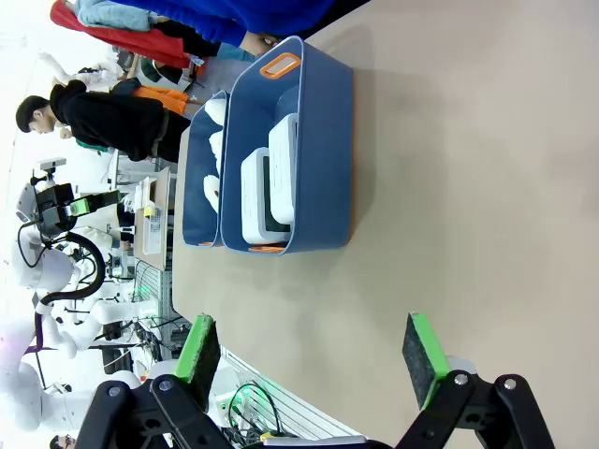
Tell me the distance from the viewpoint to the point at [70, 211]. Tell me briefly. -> About 52.9 cm.
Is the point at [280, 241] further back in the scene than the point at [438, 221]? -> yes
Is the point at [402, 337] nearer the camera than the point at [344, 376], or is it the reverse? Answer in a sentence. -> That would be the point at [402, 337].
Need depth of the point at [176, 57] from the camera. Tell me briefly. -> 197.8 cm.
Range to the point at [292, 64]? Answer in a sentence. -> It's 45.0 cm away.
